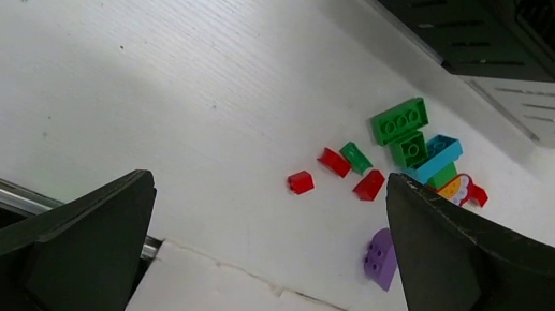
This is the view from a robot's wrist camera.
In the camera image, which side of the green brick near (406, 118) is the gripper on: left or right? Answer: left
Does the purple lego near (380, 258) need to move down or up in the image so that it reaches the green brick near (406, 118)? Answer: up
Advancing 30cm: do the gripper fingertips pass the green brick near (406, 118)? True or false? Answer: true
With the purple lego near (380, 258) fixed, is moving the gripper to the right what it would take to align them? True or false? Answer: true
